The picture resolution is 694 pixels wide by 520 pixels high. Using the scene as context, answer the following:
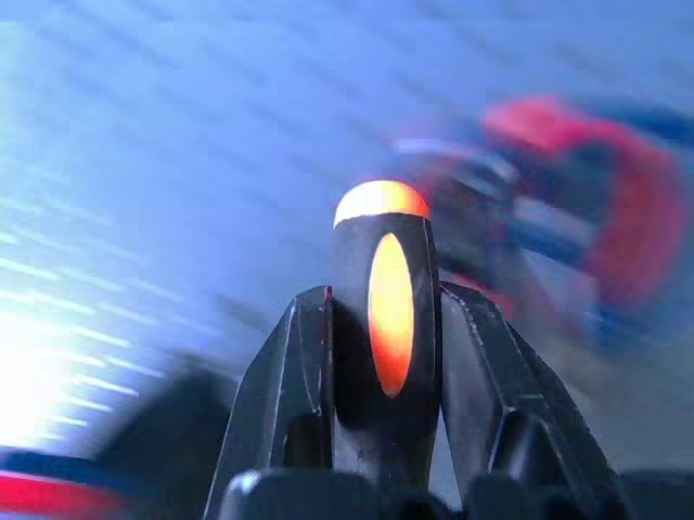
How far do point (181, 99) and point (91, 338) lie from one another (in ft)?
0.375

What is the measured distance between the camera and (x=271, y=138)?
0.159 m

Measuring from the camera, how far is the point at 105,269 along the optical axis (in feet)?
0.603

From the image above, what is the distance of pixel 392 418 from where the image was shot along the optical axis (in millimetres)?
79

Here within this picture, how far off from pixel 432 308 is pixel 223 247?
0.382ft

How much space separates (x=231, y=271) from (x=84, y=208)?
6.6 centimetres

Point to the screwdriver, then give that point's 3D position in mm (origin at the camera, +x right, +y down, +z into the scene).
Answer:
(385, 299), at (8, 7, 82)

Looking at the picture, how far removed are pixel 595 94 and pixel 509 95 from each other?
3.0 cm

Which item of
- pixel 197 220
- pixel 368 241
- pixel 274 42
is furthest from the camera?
pixel 197 220

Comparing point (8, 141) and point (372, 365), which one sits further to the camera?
point (8, 141)

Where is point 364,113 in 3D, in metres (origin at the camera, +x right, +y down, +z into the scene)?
(0.007, -0.054, 0.154)

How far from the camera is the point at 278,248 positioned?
176 mm

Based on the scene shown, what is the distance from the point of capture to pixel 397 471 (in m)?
0.080

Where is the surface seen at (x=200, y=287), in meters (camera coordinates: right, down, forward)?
(-0.063, 0.011, 0.184)

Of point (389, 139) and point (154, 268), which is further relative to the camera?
point (154, 268)

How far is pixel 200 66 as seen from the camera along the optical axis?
0.494 ft

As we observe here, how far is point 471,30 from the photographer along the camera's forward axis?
141mm

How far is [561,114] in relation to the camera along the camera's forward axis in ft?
0.490
